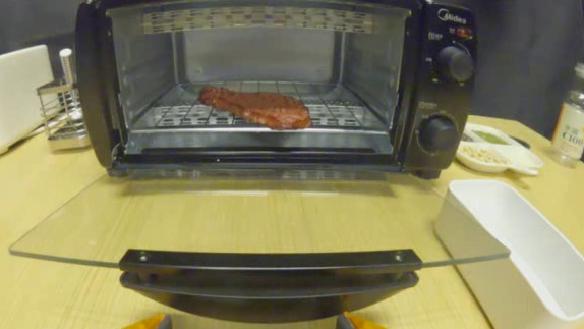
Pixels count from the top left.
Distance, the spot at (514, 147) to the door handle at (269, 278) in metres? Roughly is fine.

0.46 metres

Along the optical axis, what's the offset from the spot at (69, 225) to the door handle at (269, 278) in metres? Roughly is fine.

-0.09 metres

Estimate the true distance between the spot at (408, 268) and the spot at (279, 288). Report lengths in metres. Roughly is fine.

0.06 metres

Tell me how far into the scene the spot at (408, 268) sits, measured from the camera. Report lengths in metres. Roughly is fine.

0.13 metres

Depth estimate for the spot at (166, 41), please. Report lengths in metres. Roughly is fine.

0.38 metres

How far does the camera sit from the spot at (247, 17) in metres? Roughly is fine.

0.29 metres

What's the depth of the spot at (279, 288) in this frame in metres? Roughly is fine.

0.13 metres

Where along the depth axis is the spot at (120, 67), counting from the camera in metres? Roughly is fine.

0.26 metres

